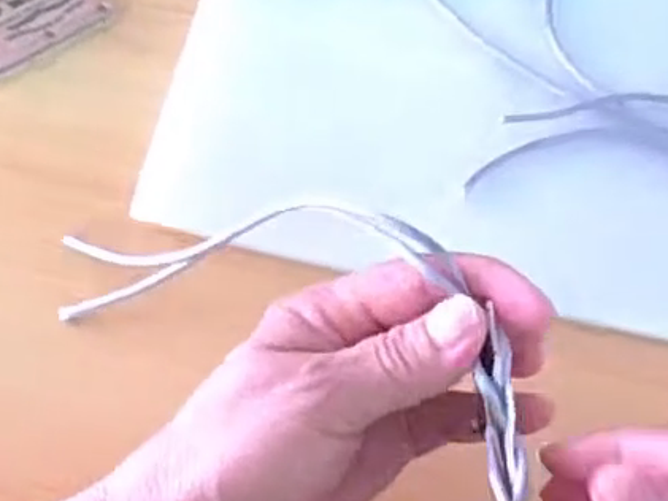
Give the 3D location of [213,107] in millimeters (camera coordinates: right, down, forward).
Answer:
(-55, -65, 415)

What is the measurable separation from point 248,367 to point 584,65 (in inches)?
10.60

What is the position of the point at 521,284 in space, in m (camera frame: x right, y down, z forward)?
(0.053, 0.009, 0.276)

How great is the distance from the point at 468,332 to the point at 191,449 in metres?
0.085

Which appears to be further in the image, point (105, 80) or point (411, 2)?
point (411, 2)

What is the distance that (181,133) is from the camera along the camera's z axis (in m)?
0.406

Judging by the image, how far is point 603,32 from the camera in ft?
1.569

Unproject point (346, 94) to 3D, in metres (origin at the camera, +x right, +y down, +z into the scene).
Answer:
(0.006, -0.074, 0.437)

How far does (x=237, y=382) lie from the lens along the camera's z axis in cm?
27.4

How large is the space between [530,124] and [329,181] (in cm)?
9.5

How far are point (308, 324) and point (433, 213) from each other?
0.479ft

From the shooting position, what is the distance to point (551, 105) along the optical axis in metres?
0.446

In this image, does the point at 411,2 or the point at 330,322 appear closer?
the point at 330,322

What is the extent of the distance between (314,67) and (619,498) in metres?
0.252

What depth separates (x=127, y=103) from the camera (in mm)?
410

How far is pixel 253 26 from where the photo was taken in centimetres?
44.1

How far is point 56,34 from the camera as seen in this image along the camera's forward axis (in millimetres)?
440

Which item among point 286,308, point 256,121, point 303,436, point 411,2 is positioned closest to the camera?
point 303,436

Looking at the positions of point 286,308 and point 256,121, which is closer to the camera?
point 286,308

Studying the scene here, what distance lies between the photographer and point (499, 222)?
16.54 inches

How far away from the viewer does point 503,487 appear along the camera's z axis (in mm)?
269

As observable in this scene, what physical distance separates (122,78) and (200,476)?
224 mm

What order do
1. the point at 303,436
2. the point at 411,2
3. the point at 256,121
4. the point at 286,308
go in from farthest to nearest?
the point at 411,2
the point at 256,121
the point at 286,308
the point at 303,436
